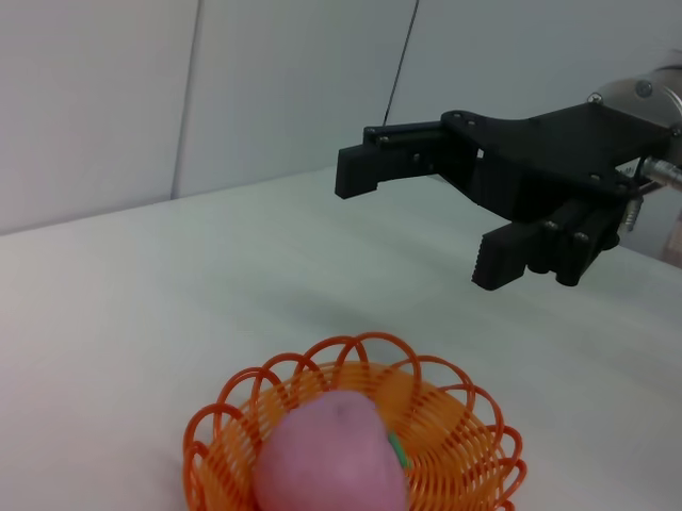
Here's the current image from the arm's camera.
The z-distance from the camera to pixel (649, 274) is 26.9 inches.
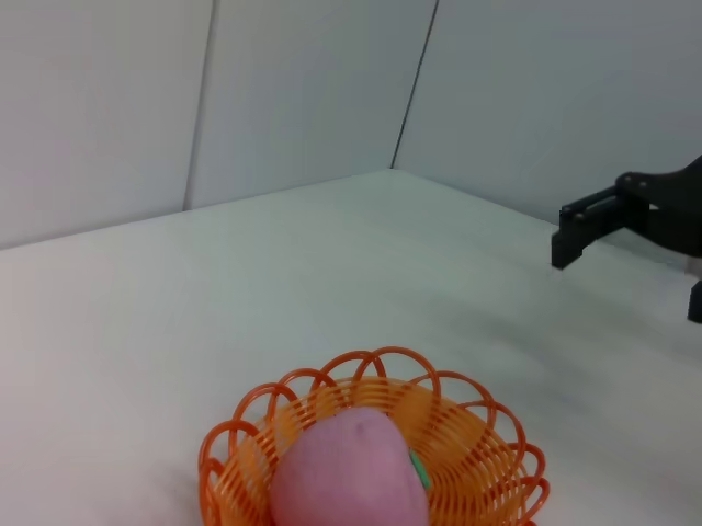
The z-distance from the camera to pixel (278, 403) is 13.3 inches.
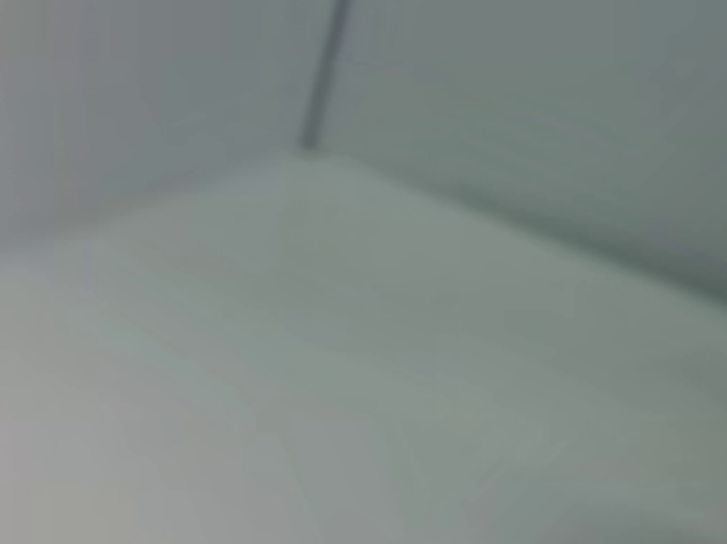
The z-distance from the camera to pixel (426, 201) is 33.7 inches.
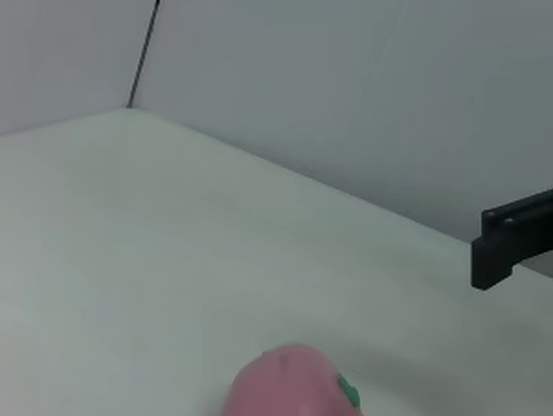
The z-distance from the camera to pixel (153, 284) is 23.2 inches.
